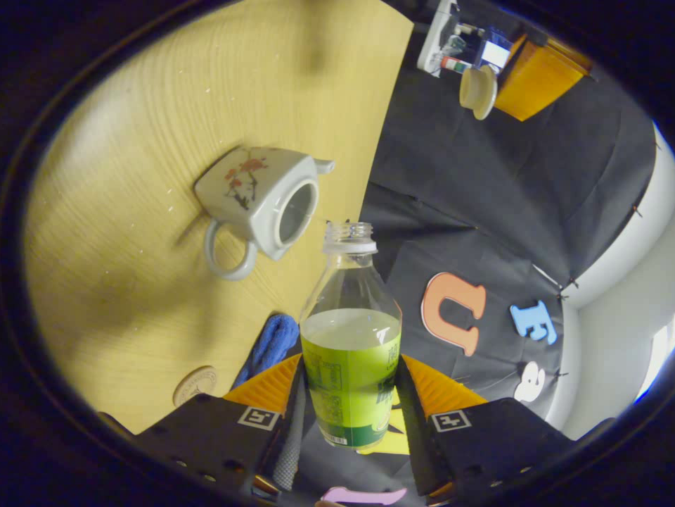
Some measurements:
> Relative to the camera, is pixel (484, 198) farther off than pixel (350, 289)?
Yes.
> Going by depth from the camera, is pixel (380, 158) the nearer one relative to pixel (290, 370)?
No.
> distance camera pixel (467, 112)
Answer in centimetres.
Approximately 73.7 cm.
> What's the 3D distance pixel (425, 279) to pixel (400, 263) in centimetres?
Approximately 11.4 cm.
